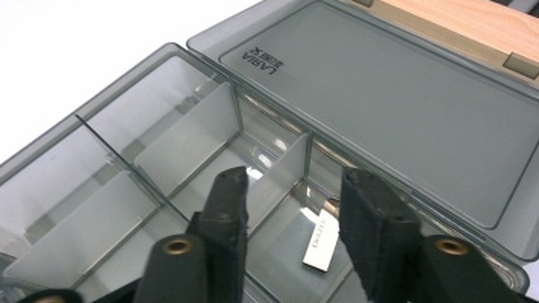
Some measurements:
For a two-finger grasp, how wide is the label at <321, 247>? roughly 0.012 m
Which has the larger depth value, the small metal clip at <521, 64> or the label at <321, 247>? The small metal clip lies farther out.
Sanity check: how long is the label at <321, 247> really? Roughly 0.027 m at its longest.
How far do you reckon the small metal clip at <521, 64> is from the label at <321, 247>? Straight line: 0.167 m.
